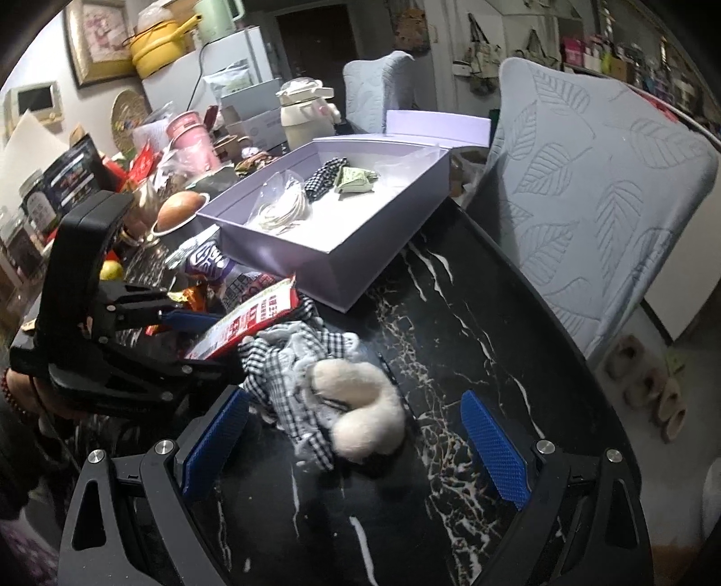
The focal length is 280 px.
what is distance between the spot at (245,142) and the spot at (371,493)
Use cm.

69.5 centimetres

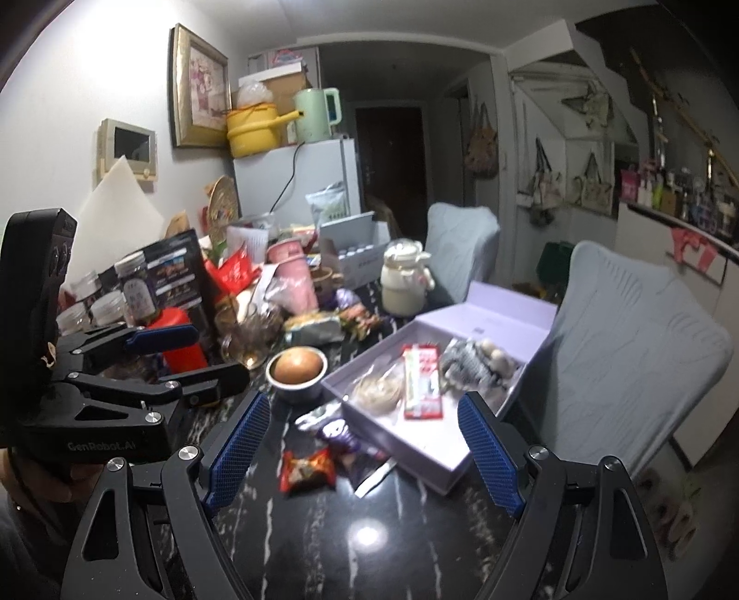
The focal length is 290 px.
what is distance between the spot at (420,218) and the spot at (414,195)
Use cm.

34.2 centimetres

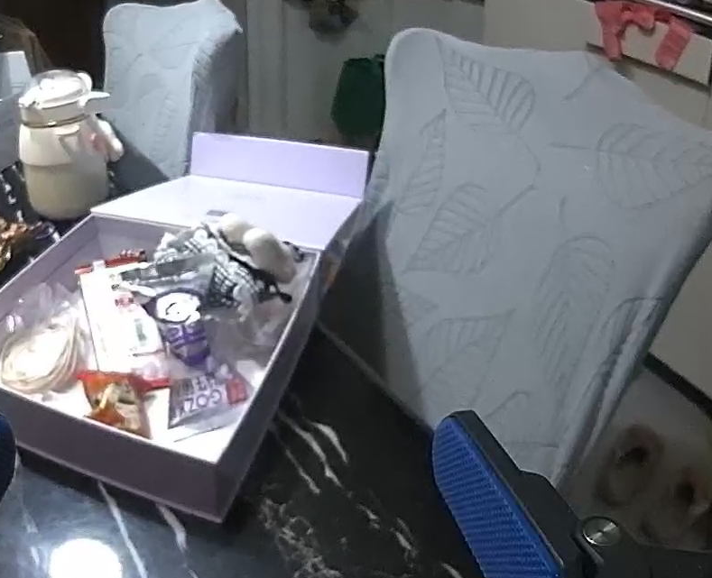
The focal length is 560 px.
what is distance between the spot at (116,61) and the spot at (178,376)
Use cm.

74.7 centimetres

